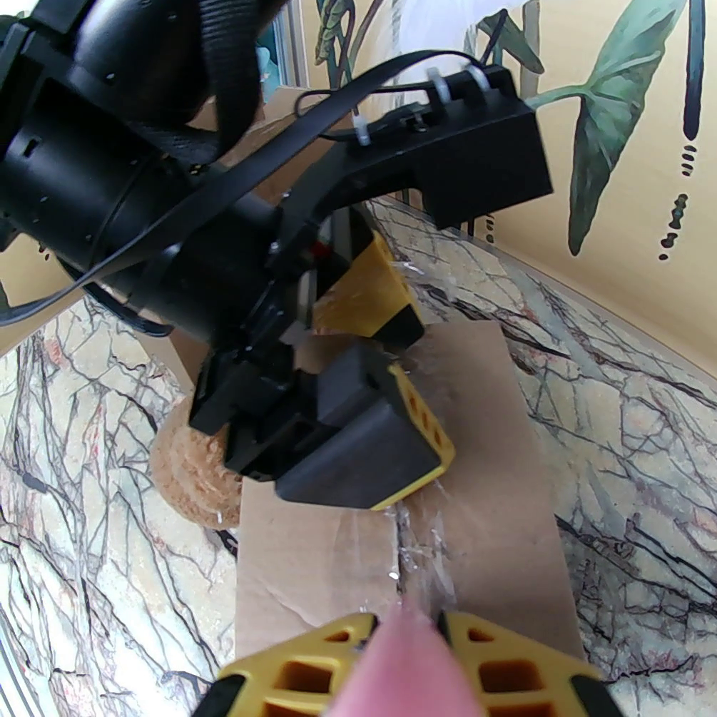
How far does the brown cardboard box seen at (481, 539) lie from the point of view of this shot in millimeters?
177
